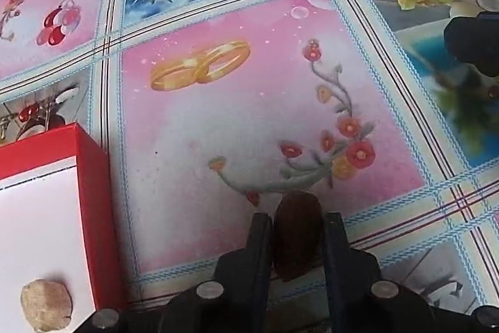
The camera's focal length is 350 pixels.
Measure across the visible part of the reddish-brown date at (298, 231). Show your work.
Actual size: about 3.2 cm
Edges: (298, 192), (298, 277)
Size in the image = 277 - 192 = 85 px
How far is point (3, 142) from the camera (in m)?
0.157
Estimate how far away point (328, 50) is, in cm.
17.1
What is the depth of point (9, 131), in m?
0.161
